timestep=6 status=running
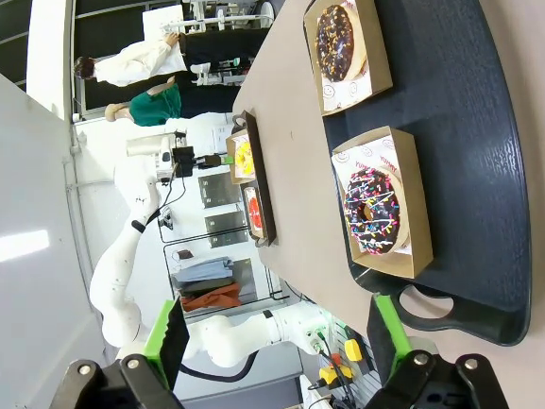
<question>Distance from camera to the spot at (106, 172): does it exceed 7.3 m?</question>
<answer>No.</answer>
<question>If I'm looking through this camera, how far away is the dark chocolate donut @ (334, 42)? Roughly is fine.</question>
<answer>It's 0.4 m away.</answer>
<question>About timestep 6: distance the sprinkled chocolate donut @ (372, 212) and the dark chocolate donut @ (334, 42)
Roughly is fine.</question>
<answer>It's about 0.2 m.</answer>
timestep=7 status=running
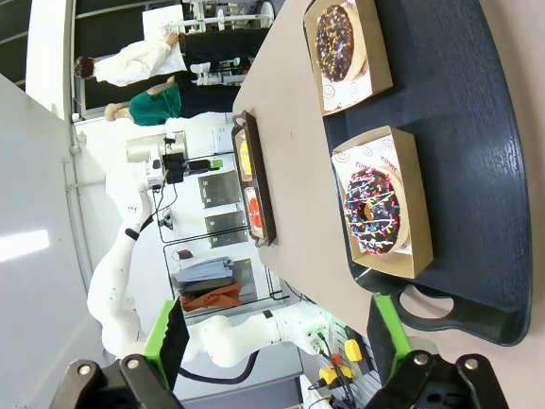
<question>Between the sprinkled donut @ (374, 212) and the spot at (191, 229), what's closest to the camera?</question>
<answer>The sprinkled donut @ (374, 212) is closer to the camera.</answer>
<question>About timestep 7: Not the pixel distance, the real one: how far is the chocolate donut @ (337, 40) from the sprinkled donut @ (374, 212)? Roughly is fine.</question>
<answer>Around 0.2 m.</answer>
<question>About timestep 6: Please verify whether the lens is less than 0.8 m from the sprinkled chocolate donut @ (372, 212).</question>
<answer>Yes.</answer>
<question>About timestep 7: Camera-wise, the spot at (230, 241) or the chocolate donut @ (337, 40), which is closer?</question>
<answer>Going with the chocolate donut @ (337, 40).</answer>
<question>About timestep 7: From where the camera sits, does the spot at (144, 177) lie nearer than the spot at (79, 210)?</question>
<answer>Yes.</answer>
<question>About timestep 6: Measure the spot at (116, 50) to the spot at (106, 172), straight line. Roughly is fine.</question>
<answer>~1.7 m</answer>
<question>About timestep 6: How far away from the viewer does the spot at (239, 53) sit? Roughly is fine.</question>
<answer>Close to 2.5 m.</answer>
